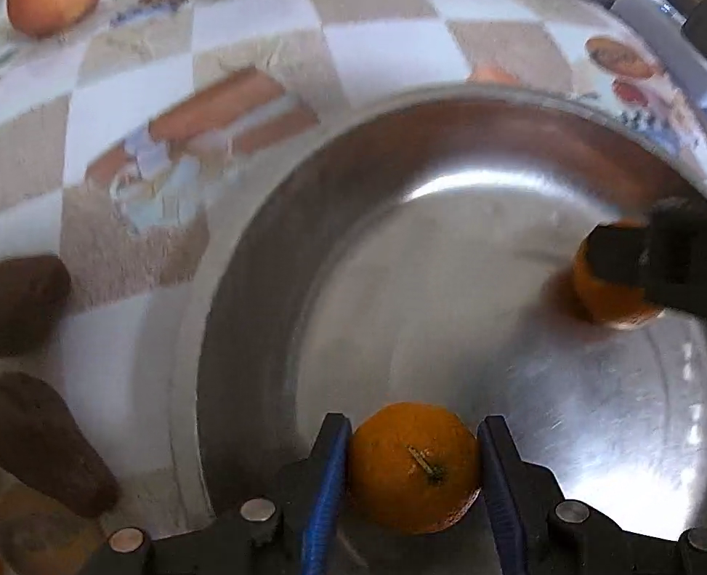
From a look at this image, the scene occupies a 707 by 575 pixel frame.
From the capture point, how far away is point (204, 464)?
10.1 centimetres

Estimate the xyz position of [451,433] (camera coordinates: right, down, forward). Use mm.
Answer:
(25, 38, 109)

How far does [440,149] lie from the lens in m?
0.166

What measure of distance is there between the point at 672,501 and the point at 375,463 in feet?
0.415

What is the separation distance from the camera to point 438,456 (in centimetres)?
10.4

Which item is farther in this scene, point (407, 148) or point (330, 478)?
point (407, 148)

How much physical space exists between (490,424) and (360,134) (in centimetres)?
10.3

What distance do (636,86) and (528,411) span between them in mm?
214

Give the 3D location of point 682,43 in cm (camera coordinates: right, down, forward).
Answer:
(23.2, -18.6, 22.4)

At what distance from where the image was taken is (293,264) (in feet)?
0.473

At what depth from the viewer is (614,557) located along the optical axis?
2.13 inches

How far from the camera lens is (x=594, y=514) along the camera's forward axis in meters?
0.066

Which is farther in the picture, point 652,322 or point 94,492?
point 652,322

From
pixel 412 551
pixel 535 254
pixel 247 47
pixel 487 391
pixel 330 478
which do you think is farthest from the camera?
pixel 247 47

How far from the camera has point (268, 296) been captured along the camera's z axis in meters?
0.136

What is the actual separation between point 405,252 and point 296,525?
0.357 ft

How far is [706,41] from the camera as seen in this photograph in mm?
207
